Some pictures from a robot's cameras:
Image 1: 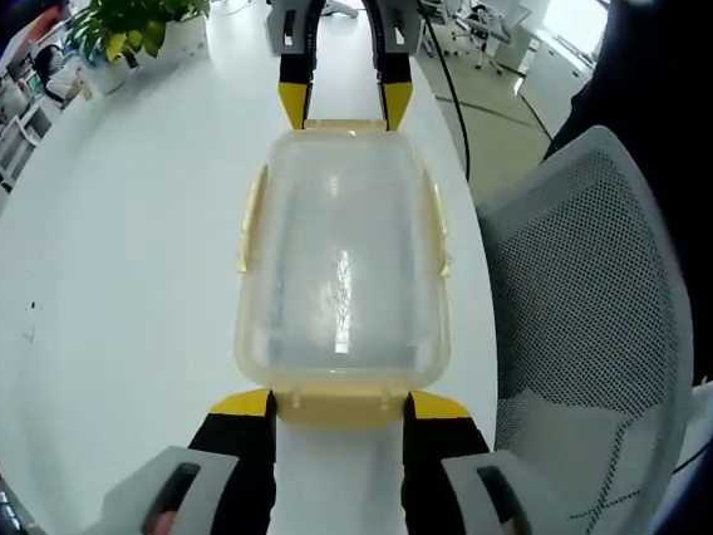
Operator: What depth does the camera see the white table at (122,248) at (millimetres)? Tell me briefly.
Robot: Approximately 206mm.
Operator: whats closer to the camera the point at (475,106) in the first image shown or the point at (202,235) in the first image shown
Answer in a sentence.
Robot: That's the point at (202,235) in the first image shown.
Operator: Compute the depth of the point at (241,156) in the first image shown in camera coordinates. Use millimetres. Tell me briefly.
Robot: 259mm from the camera.
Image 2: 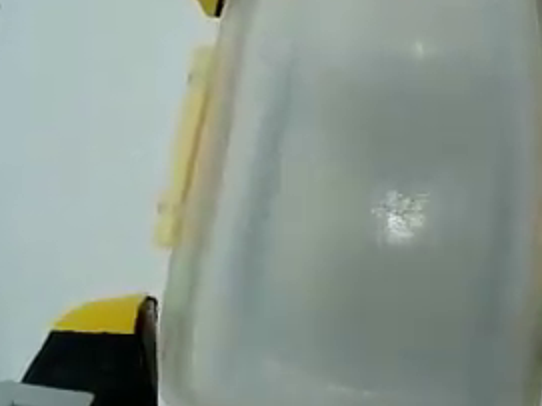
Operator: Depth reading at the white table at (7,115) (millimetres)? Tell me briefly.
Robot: Estimated at 259mm.
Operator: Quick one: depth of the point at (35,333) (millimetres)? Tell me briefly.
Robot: Somewhere near 227mm.
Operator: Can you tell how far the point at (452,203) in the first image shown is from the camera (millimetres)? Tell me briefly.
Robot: Approximately 259mm.
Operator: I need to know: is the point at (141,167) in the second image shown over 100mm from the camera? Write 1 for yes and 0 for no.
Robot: 1
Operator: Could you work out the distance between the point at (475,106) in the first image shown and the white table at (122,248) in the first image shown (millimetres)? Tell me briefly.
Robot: roughly 2214mm
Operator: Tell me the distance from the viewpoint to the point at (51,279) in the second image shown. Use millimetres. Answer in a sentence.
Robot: It's 226mm away.
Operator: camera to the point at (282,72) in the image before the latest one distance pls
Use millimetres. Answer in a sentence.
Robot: I'd estimate 139mm.
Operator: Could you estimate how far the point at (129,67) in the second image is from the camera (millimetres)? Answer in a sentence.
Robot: I'd estimate 229mm.
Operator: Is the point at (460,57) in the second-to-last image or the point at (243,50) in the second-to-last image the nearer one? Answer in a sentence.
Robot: The point at (243,50) in the second-to-last image is closer to the camera.
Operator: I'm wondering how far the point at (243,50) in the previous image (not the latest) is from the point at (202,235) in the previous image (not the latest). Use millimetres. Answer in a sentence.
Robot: I get 466mm.
